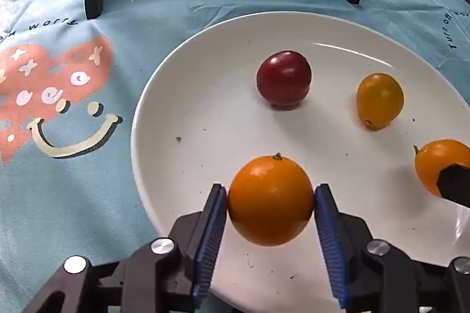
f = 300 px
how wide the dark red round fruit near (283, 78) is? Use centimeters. 4.1 cm
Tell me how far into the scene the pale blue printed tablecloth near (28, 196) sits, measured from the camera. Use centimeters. 14.5 cm
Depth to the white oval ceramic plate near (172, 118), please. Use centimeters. 19.2 cm
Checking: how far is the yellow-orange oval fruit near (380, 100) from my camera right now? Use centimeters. 20.6 cm
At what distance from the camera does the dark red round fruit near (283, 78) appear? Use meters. 0.202 m
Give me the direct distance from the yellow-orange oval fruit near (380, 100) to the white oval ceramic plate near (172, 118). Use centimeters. 14.7 cm
